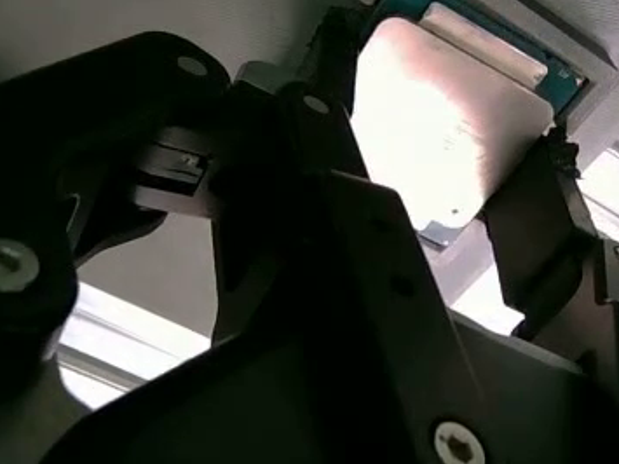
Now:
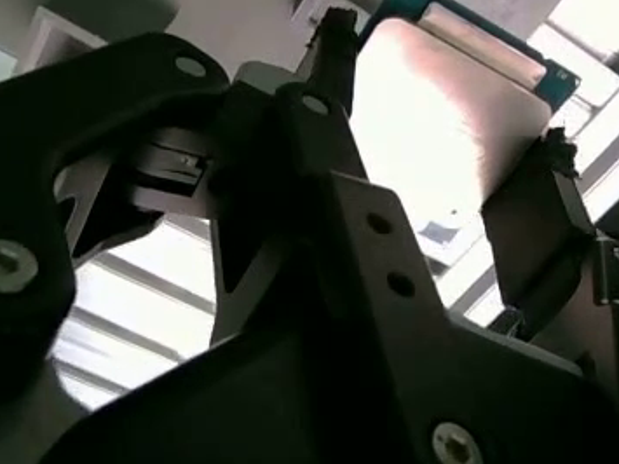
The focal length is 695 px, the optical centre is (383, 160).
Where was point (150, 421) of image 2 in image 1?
on the gripper
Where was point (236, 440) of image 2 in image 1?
on the gripper
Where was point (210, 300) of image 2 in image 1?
hidden
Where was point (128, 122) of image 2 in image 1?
on the gripper
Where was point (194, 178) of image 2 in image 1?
on the gripper
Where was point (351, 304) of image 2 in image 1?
on the gripper
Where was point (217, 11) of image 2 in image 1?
hidden
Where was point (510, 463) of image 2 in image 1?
on the gripper
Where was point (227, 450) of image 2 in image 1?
on the gripper
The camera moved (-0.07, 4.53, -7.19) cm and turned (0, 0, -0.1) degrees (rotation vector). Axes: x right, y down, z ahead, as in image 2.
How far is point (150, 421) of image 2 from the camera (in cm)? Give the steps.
Match in image 1: it moves with the camera, so can't triangulate
Depth ≈ 6.1 cm
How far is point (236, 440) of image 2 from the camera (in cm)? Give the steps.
Match in image 1: it moves with the camera, so can't triangulate
Depth ≈ 6.3 cm
